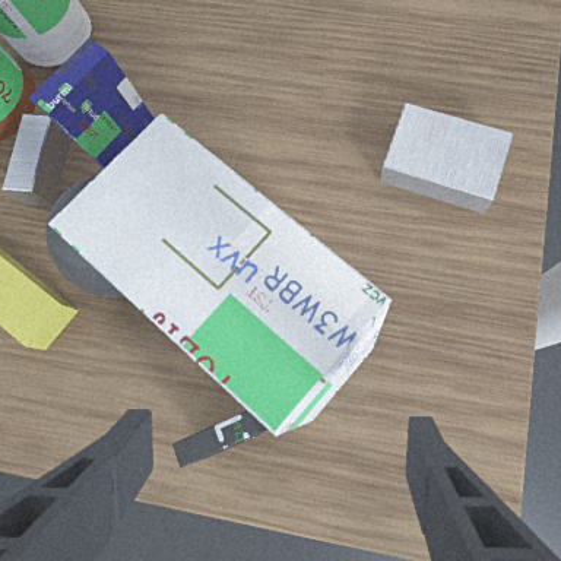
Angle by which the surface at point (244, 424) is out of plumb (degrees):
89 deg
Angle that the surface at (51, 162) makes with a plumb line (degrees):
0 deg
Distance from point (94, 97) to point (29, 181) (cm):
7.0 centimetres
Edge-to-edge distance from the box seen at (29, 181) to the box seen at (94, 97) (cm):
2.3 centimetres
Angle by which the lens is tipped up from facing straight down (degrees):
16 deg
